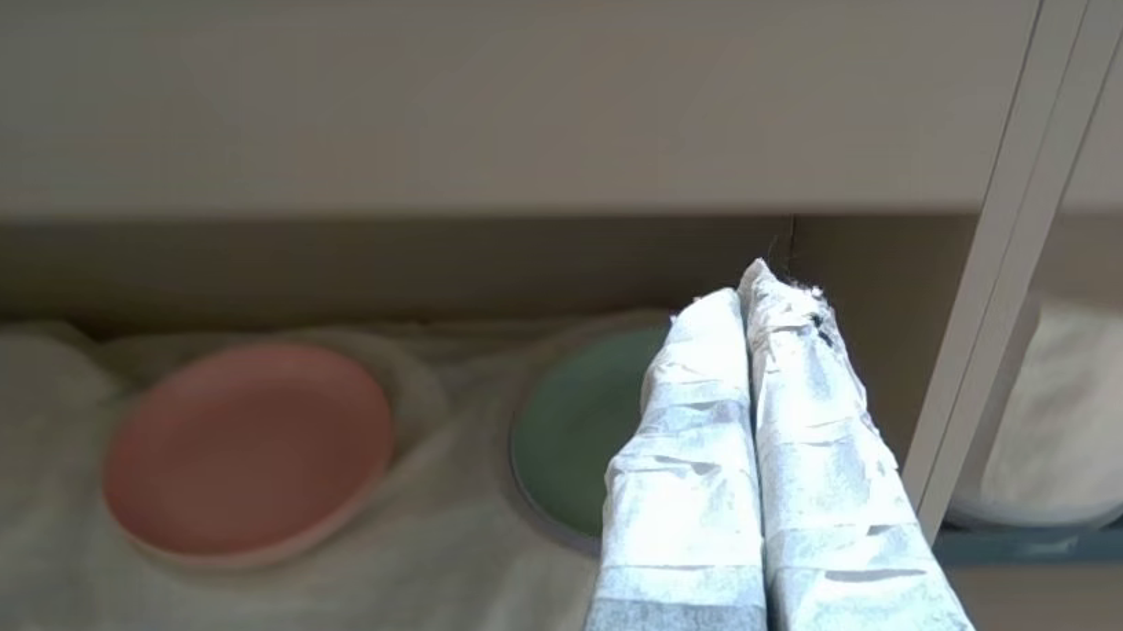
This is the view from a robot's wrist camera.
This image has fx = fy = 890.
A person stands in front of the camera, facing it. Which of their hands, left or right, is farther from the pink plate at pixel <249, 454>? Left
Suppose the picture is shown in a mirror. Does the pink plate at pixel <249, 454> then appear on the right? Yes
